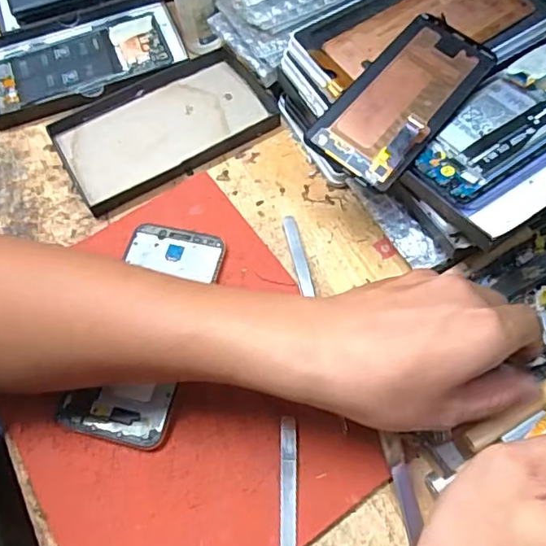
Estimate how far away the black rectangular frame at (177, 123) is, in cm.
46.6
